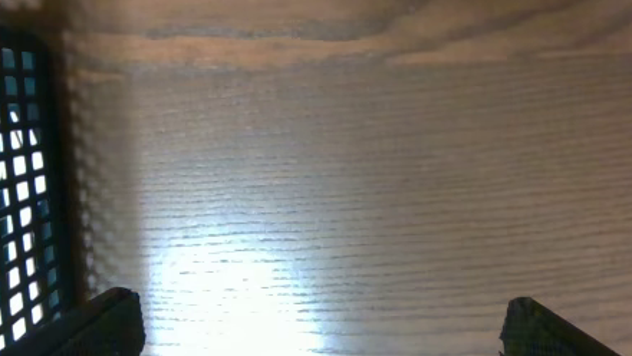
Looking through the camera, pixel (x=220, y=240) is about 25.9 cm away.
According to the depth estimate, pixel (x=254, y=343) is 27.0 cm from the camera.
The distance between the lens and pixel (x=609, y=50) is 23.0 cm.
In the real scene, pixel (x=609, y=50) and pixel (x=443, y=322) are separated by 16.7 cm, point to point.
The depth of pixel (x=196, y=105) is 24.5 cm.
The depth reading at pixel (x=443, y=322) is 26.2 cm.
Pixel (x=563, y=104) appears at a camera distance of 23.6 cm.
